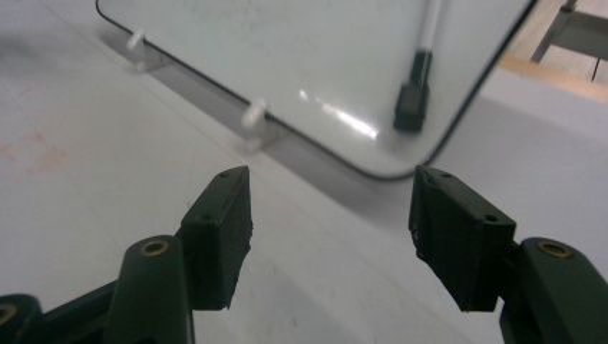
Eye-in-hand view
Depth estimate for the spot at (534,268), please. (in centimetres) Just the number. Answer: 6.1
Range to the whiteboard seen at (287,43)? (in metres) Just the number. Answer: 0.224
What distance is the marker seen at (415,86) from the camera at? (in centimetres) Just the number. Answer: 17.3
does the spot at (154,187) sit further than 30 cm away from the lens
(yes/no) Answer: no
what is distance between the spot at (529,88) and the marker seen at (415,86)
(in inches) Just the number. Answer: 9.0
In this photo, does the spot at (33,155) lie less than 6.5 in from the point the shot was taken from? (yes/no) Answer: no
